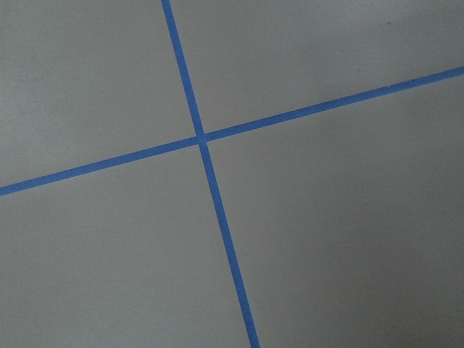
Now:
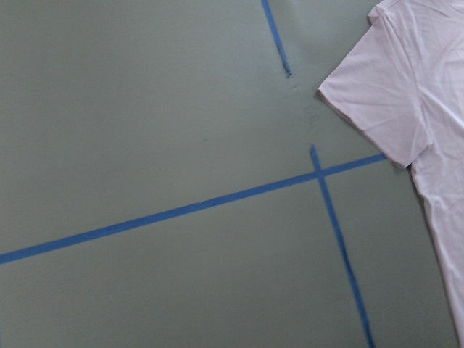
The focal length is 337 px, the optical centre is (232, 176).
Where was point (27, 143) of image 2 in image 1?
[222, 34]
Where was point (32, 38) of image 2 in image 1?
out of view
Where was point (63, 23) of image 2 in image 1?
out of view
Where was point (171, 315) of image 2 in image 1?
[361, 194]
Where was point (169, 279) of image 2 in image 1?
[358, 161]
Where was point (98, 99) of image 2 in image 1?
out of view
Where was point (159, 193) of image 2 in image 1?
[344, 79]
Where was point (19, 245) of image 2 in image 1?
[224, 126]
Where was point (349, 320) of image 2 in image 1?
out of view
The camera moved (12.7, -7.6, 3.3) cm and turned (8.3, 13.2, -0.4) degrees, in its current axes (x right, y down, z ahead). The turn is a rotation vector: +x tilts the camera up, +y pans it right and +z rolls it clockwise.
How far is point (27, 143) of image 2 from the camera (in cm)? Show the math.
Match in image 1: (222, 34)
Lens distortion: small
With the camera's turn undone = (222, 34) rotated by (-8.3, -13.2, 0.4) degrees = (146, 85)
Parallax in x = 146 - 27 = 119 px
Pixels from centre = 146 - 232 = -86 px
Depth = (focal length * move right - pixels from centre * move ahead) / parallax = (337 * 12.7 - (-86) * 3.3) / 119 = (4279.9 - (-283.8)) / 119 = 4563.7 / 119 = 38.4 cm
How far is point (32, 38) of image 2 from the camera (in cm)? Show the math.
Match in image 1: out of view, so can't triangulate
Depth by eye ≈ 41.5 cm
